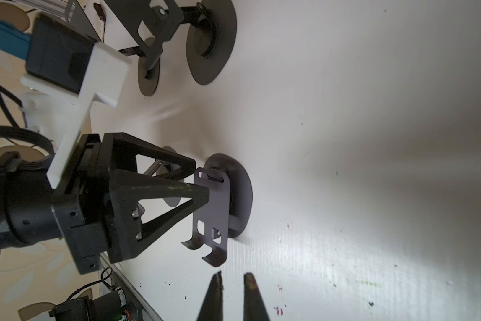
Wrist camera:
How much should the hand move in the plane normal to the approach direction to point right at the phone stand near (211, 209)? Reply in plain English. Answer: The alignment correction needed for the phone stand near (211, 209) in the end effector's frame is 0.023 m left and 0.036 m down.
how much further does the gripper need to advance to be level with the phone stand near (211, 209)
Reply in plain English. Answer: The axial distance from the jaws to the phone stand near (211, 209) is 0.108 m.
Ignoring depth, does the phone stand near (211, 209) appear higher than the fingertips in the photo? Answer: Yes.
